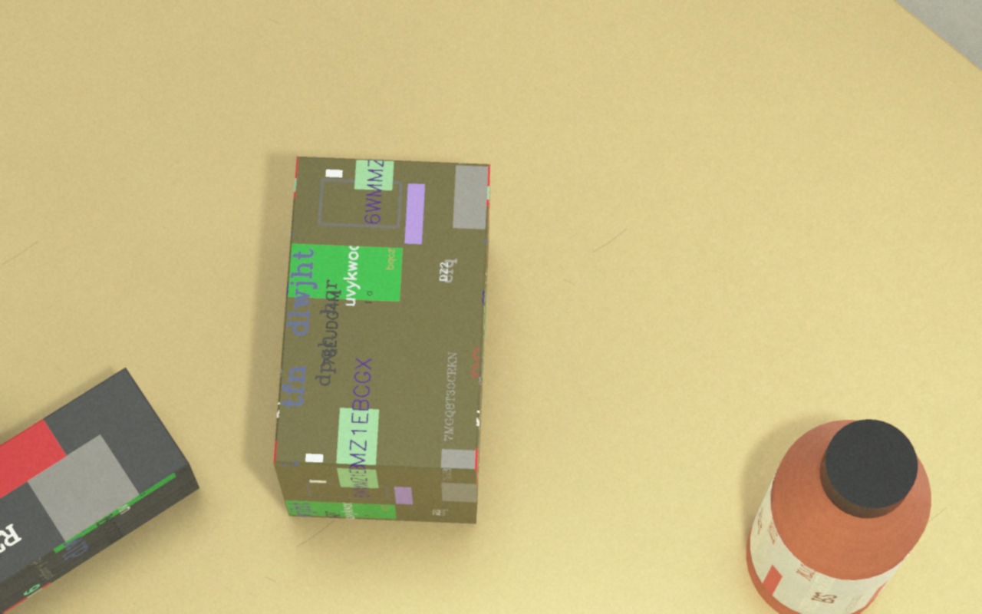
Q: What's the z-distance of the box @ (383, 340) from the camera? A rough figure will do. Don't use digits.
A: Eighty-one centimetres
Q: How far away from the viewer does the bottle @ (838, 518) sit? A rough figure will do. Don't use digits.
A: Seventy-five centimetres
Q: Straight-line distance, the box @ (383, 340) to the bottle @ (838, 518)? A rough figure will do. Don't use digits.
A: Seventeen centimetres
